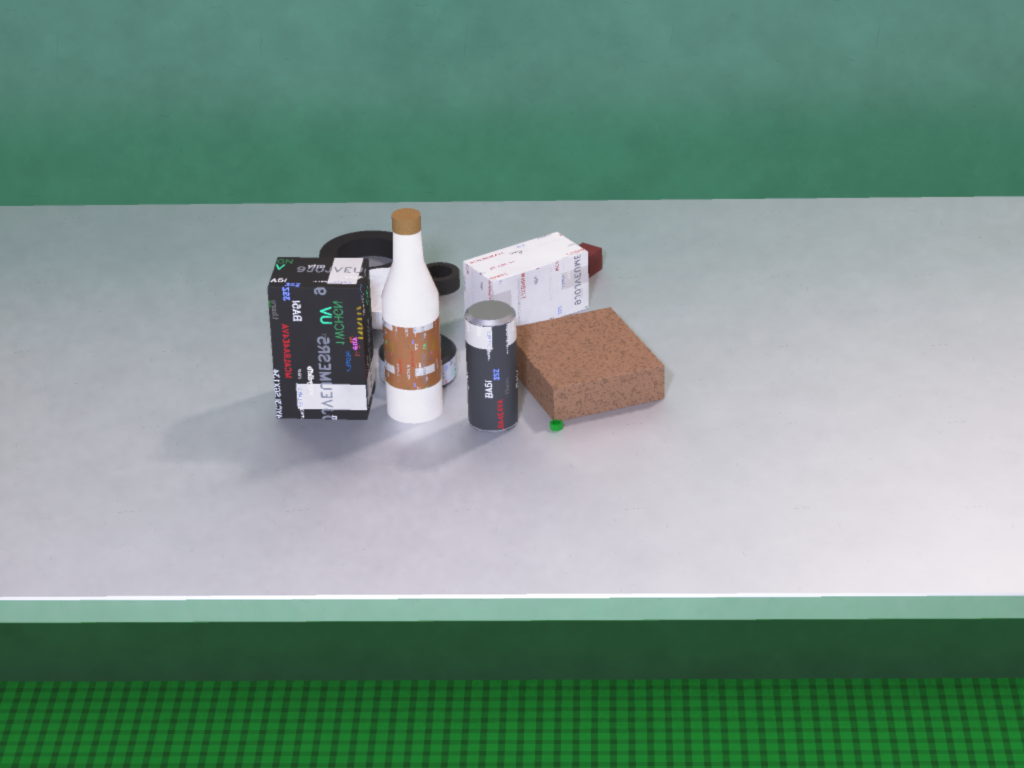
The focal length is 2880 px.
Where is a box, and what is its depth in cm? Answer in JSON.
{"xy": [587, 365], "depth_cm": 306.6}
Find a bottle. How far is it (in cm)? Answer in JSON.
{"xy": [411, 327], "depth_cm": 299.4}
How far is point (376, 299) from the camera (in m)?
3.281
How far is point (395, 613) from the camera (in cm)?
276.9
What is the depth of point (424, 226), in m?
3.465
